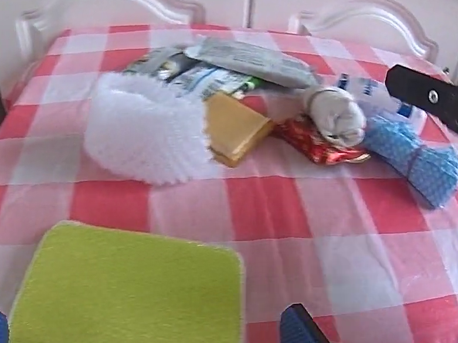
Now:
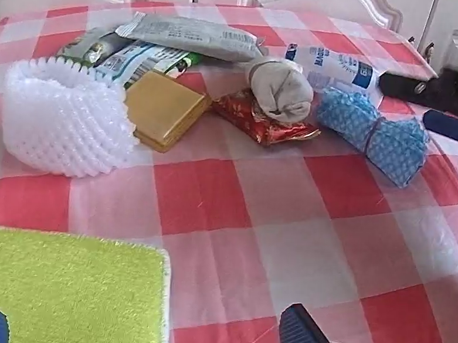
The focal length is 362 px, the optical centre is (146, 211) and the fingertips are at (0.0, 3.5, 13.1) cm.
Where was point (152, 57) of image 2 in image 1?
[218, 79]
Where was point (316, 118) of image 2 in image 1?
[365, 143]
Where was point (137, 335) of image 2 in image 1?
[215, 327]
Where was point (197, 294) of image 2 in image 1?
[267, 294]
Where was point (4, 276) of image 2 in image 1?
[92, 270]
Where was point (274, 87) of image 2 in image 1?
[334, 114]
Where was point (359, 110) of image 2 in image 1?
[404, 138]
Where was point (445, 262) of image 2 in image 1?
out of view
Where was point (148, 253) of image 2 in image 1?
[224, 255]
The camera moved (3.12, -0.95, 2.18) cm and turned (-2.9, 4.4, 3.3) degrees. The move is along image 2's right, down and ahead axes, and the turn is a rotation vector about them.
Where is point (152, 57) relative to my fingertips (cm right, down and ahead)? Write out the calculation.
Same point in image 1: (218, 79)
Lens distortion: too large to triangulate
Depth by eye: about 29.9 cm
Right of the camera: about 0.5 cm
Down from the camera: about -13.7 cm
Offset = (right, down, depth) - fingertips = (0.5, -13.7, 29.9) - (0.0, 3.5, 13.1) = (0.5, -17.2, 16.8) cm
If I closed now, would that point be between the fingertips? no
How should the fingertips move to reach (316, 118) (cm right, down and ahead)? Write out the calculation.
Same point in image 1: (365, 143)
Lens distortion: too large to triangulate
Depth by eye: about 26.7 cm
Right of the camera: about 13.9 cm
Down from the camera: about -7.7 cm
Offset = (right, down, depth) - fingertips = (13.9, -7.7, 26.7) - (0.0, 3.5, 13.1) = (13.9, -11.2, 13.6) cm
If I closed now, would that point be between the fingertips? no
